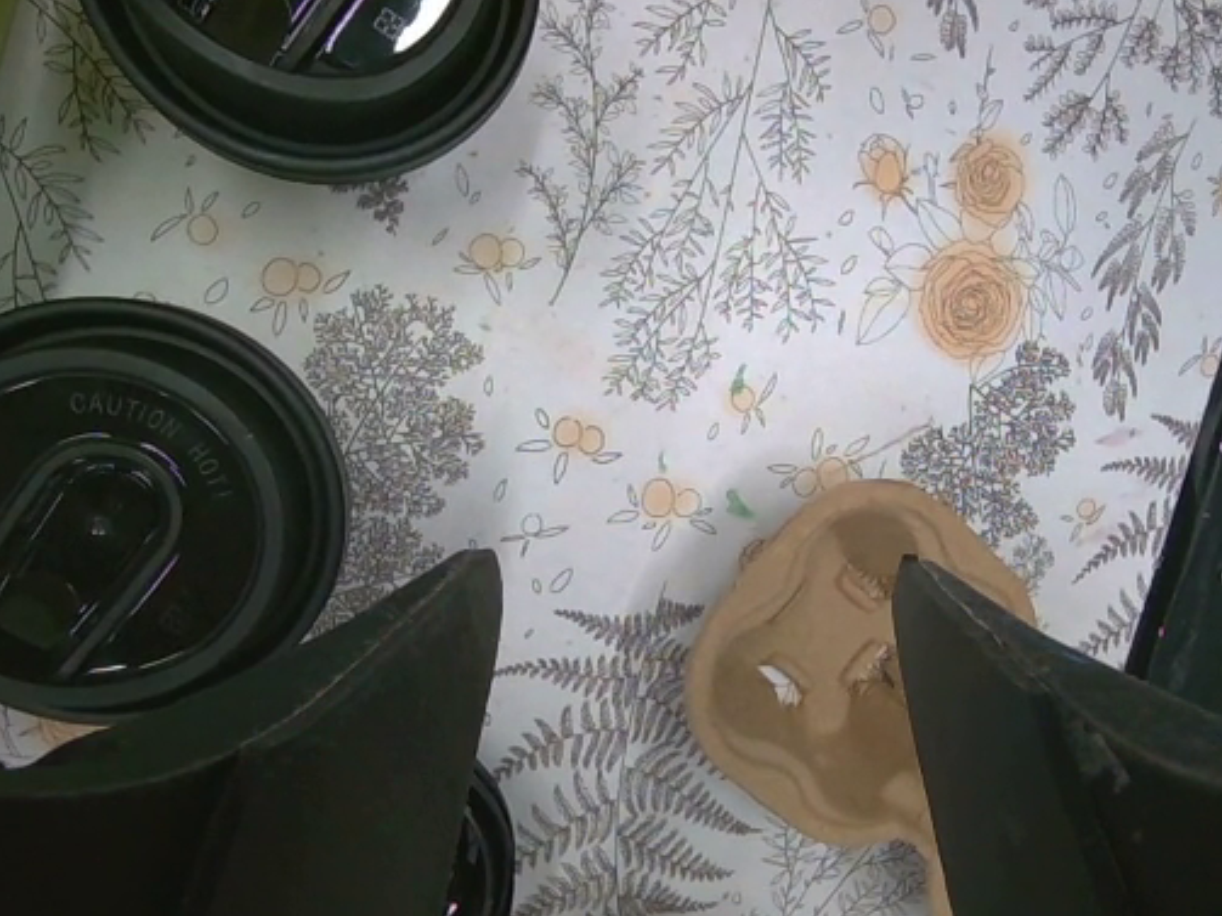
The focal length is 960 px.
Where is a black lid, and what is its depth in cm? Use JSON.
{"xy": [326, 23], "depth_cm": 17.9}
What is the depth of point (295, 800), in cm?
7.7
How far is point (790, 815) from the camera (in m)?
0.291
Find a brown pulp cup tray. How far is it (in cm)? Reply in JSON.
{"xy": [798, 703], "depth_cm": 33.3}
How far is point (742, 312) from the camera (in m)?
0.312
